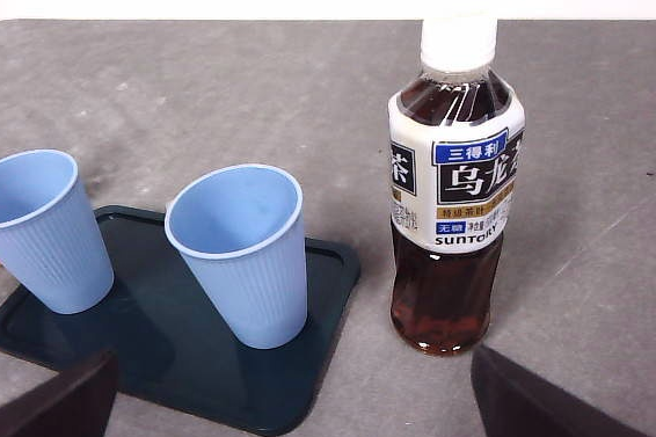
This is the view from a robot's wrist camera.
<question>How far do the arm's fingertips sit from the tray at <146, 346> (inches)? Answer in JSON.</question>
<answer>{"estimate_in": 11.0}</answer>
